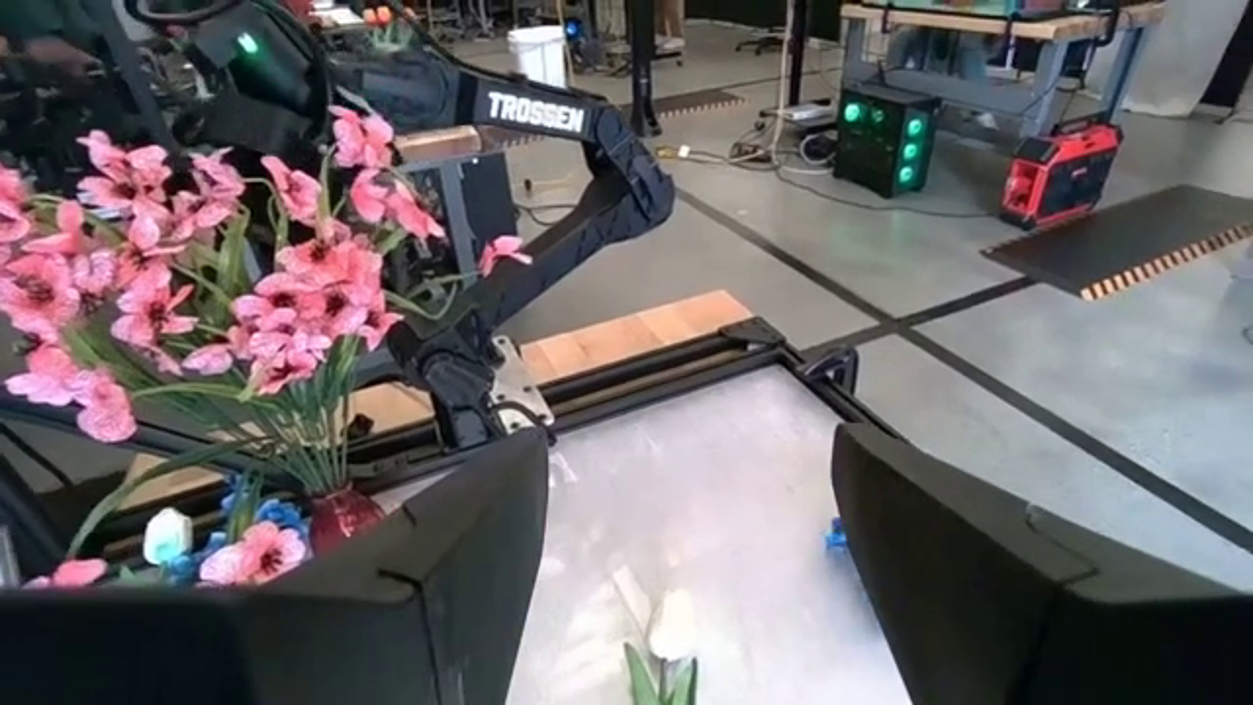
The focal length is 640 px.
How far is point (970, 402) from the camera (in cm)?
197.6
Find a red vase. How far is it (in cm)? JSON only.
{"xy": [345, 516], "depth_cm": 56.0}
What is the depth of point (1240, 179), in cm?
318.7
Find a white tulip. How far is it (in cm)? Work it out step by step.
Location: (167, 535)
Edge pixels: (167, 508), (167, 563)
Apparent size = 563 − 508 = 55 px
Physical size ≈ 4.8 cm
Depth = focal length × physical size ÷ apparent size = 640 × 4.8 ÷ 55 = 55.9 cm
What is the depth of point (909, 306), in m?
2.478
